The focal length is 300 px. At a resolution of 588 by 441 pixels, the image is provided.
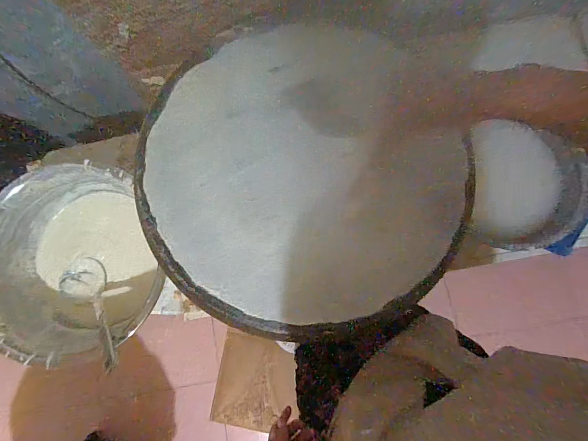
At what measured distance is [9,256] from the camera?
2.210 feet

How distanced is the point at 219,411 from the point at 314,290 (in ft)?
3.410

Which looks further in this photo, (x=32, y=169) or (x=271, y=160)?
(x=32, y=169)

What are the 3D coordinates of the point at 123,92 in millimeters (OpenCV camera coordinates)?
(-433, -327, 744)

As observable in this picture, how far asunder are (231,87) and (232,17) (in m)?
0.109

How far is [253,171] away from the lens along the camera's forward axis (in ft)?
1.562

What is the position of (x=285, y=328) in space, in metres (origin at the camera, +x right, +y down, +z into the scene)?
(-0.012, 0.161, 0.460)

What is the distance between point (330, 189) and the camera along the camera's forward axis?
481mm

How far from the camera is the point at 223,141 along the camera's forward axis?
478 millimetres

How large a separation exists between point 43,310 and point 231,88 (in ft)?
2.401

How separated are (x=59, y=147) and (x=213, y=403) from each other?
1.075 metres

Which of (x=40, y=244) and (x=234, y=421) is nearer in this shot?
(x=40, y=244)

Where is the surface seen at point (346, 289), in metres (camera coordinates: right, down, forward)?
(0.080, 0.106, 0.477)

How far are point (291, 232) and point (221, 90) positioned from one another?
10.04 inches

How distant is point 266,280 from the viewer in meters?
0.468

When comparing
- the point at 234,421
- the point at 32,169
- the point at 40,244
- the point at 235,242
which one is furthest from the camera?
the point at 234,421

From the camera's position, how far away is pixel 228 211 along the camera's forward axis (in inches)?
18.66

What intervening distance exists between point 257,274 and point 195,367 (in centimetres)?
102.3

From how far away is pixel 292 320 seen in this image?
1.508 ft

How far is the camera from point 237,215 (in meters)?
0.474

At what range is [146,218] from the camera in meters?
0.475

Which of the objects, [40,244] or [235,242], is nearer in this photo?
[235,242]

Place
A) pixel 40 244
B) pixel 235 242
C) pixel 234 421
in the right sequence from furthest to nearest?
pixel 234 421 > pixel 40 244 > pixel 235 242
